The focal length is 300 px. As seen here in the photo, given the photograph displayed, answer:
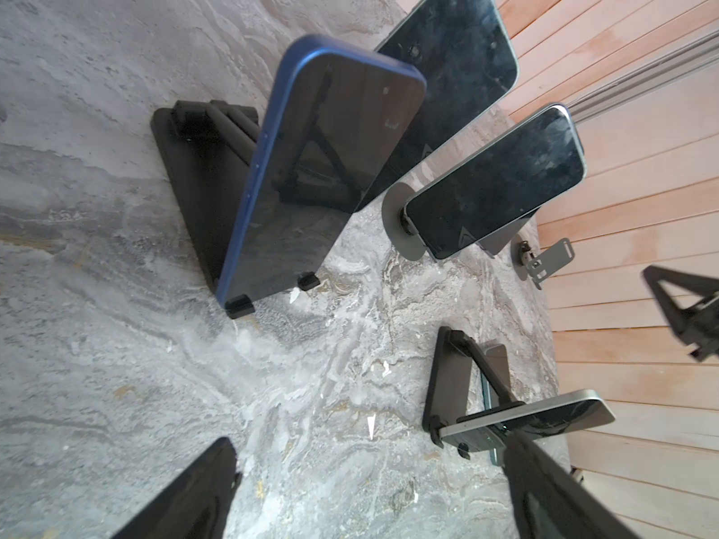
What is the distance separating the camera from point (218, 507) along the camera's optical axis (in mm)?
82

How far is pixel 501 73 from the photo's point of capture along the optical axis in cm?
18.8

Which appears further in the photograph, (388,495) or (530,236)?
(530,236)

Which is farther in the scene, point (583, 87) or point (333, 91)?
point (583, 87)

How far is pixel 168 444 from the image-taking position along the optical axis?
0.173m

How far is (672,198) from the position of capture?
56.1cm

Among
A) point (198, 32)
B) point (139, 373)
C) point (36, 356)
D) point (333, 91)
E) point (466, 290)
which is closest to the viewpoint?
point (333, 91)

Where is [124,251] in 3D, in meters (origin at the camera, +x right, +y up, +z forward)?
(-0.132, 0.009, 0.176)

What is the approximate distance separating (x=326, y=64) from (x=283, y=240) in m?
0.085

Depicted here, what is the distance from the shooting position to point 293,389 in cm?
22.8

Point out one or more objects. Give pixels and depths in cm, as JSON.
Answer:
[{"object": "phone", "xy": [320, 172], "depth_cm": 13.2}]

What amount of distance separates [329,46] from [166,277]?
15.8 cm

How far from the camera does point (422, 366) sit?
0.331m

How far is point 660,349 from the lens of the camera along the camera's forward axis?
1.841 ft

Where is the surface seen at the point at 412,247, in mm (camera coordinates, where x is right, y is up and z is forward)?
(62, 24, 352)

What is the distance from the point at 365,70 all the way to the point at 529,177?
21.0 centimetres

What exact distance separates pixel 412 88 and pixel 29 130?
19.0 centimetres

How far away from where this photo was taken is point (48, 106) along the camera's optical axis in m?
0.166
